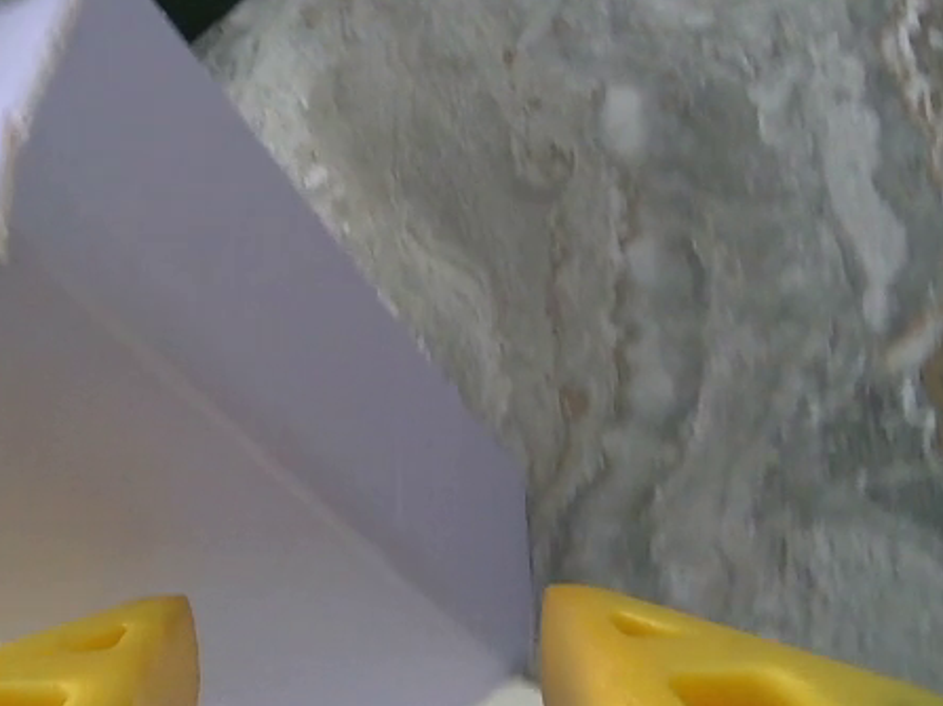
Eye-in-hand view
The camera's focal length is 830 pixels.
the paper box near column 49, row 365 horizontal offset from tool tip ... 0.030 meters left.
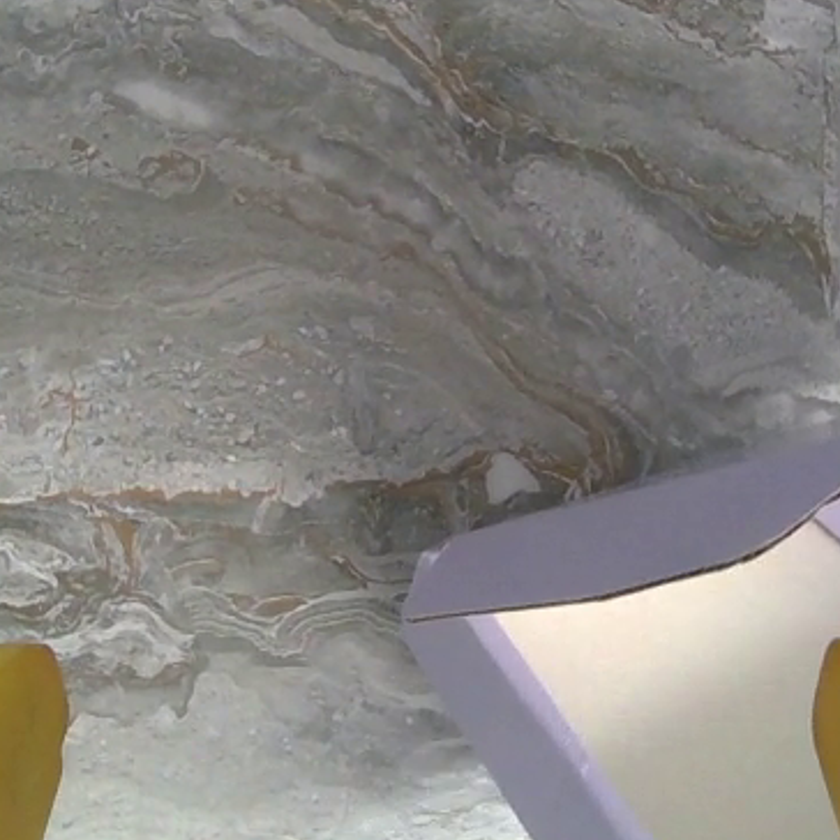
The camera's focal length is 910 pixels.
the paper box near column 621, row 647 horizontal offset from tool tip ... 0.059 meters right.
